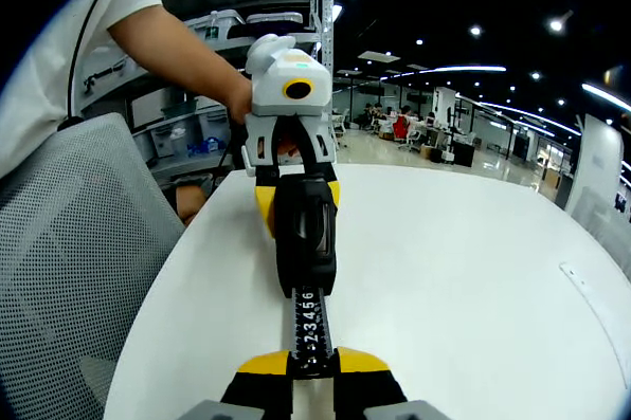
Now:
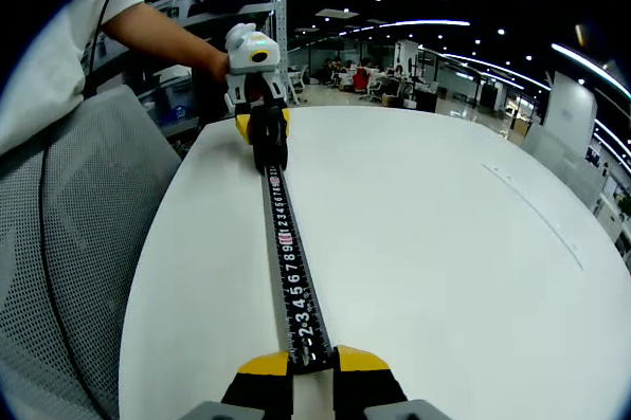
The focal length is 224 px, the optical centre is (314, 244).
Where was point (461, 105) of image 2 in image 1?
[494, 156]
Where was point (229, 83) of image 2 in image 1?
[249, 128]
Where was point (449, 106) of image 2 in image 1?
[483, 158]
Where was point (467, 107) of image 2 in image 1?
[500, 158]
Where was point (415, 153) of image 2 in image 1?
[498, 261]
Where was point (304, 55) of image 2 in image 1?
[346, 98]
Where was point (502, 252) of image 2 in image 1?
out of view
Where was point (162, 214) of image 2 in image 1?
[137, 338]
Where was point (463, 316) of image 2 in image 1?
out of view
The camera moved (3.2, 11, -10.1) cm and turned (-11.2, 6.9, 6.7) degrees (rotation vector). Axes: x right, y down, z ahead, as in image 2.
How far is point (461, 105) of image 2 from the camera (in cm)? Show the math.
Same point in image 1: (494, 156)
Lens distortion: too large to triangulate
Depth ~ 415.3 cm
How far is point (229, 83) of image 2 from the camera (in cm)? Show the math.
Same point in image 1: (249, 128)
Lens distortion: too large to triangulate
Depth ~ 26.5 cm
